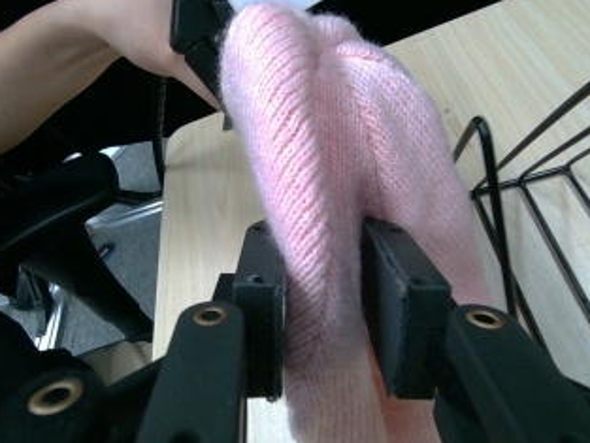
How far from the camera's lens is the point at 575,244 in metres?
0.263

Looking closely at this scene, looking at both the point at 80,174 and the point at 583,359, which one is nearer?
the point at 583,359

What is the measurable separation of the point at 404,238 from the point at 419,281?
0.019 m

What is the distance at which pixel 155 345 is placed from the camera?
12.98 inches

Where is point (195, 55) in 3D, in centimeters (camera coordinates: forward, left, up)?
(20.1, 5.0, 8.2)

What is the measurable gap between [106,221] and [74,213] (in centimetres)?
106.5

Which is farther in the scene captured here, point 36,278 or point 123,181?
point 123,181

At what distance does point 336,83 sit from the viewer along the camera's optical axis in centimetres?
12.0

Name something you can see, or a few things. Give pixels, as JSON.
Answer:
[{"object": "cloth", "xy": [336, 204]}]

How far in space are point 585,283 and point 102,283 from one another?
0.516 m

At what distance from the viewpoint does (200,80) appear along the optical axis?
0.212m

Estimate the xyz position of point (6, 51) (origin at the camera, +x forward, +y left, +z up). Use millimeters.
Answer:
(291, 212, 125)

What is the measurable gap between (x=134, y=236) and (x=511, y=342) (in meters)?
1.368

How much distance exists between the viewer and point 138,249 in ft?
4.206

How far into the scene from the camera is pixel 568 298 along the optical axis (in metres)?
0.250

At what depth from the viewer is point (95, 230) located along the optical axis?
1390 millimetres

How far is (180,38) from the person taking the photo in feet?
0.643

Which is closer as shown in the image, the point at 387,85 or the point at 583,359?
the point at 387,85
